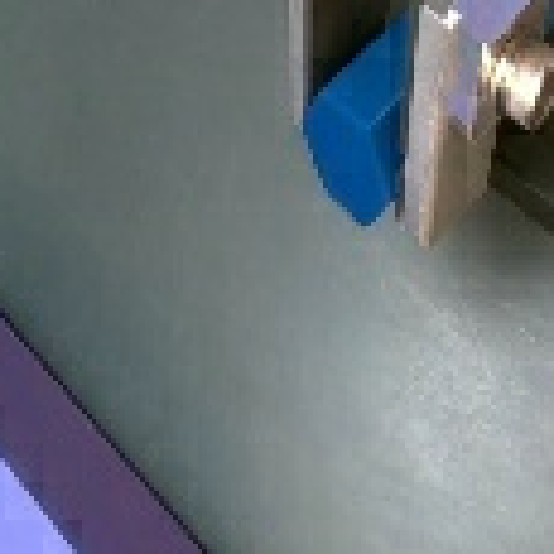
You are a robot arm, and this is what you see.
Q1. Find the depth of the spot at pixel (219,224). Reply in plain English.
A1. 251 mm, roughly.

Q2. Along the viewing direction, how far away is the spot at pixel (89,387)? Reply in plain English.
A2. About 267 mm from the camera.

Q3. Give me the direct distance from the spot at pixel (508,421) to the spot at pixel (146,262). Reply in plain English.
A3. Looks like 127 mm.

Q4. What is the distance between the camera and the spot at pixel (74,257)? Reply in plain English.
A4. Its depth is about 275 mm.

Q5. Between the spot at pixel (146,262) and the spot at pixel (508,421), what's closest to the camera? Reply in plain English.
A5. Closer: the spot at pixel (508,421)

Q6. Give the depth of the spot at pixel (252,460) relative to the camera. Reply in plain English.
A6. Somewhere near 238 mm.

